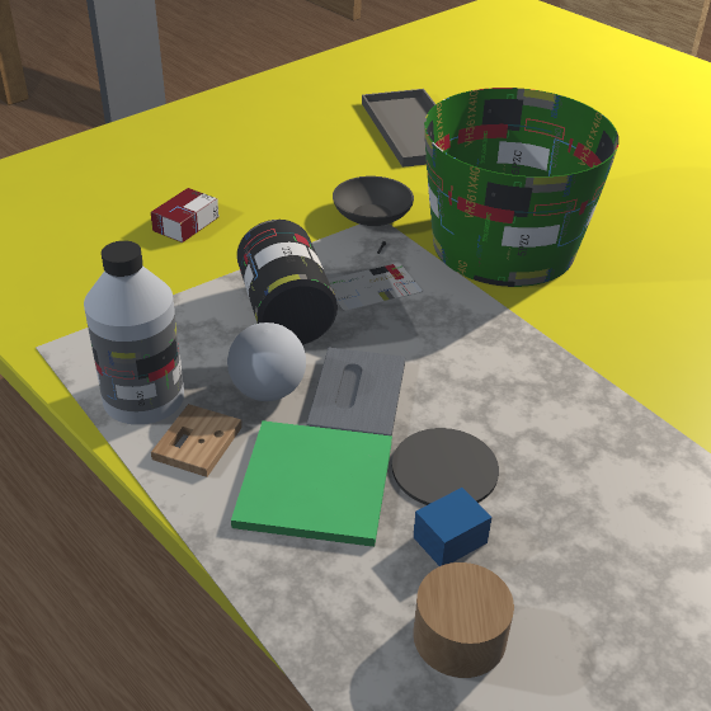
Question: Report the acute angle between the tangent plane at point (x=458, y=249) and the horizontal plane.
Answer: 81°.

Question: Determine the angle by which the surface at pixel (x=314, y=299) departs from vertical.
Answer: 0°.

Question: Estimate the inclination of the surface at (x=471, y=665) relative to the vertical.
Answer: 0°.

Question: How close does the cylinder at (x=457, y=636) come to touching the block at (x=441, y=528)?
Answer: 25 millimetres.

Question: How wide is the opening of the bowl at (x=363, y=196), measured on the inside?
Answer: 84 millimetres.

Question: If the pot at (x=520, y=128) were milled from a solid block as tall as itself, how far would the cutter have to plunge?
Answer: 133 millimetres.

